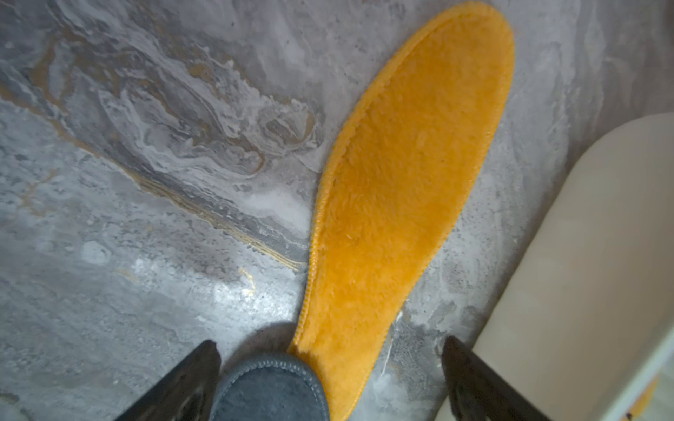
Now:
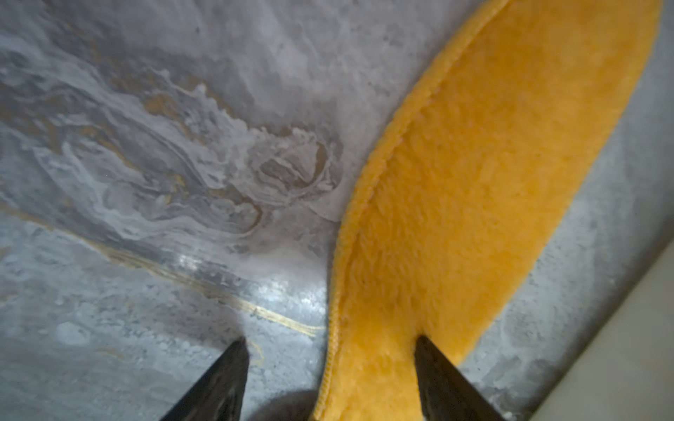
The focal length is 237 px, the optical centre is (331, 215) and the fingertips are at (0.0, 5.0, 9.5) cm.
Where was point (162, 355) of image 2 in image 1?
[169, 279]
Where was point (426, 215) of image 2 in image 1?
[381, 168]
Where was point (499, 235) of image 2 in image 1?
[432, 190]
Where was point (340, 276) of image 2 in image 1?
[320, 214]
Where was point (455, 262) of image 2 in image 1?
[402, 208]
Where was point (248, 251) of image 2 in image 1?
[250, 190]
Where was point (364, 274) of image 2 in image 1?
[337, 212]
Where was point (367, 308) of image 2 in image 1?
[339, 239]
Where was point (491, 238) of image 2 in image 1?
[426, 191]
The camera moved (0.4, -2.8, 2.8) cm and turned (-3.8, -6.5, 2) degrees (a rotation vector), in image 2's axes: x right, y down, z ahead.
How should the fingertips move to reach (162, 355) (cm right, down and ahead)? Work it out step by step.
Match in image 1: (169, 279)
Lens distortion: small
Corrected for the turn = (169, 279) rotated by (3.8, 6.5, -2) degrees = (210, 264)
Parallax in y = 264 - 355 = -91 px
Pixels from centre = 264 - 215 = 49 px
Depth = (focal length * move down - pixels from centre * move ahead) / parallax = (237 * (-2.8) - 49 * 2.8) / (-91) = (-663.6 - 137.2) / (-91) = -800.8 / (-91) = 8.8 cm
Right of the camera ≈ -6.3 cm
Down from the camera ≈ 4.9 cm
Offset = (right, down, depth) - fingertips = (-6.3, 4.9, 8.8) - (0.0, 5.0, 9.5) = (-6.3, -0.1, -0.7) cm
Would closing now pinch that exact spot? no
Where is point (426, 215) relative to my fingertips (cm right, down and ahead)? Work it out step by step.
Match in image 1: (381, 168)
Lens distortion: small
Corrected for the turn = (381, 168) rotated by (3.8, 6.5, -2) degrees = (409, 147)
Parallax in y = 147 - 215 = -68 px
Pixels from centre = 147 - 215 = -68 px
Depth = (focal length * move down - pixels from centre * move ahead) / parallax = (237 * (-2.8) - (-68) * 2.8) / (-68) = (-663.6 - (-190.4)) / (-68) = -473.2 / (-68) = 7.0 cm
Right of the camera = (x - centre x) * depth / focal length = (426 - 331) * 7.0 / 237 = 2.8 cm
Down from the camera = (y - centre y) * depth / focal length = (215 - 215) * 7.0 / 237 = 0.0 cm
Offset = (right, down, depth) - fingertips = (2.8, 0.0, 7.0) - (0.0, 5.0, 9.5) = (2.8, -5.0, -2.5) cm
Would closing now pinch that exact spot? no
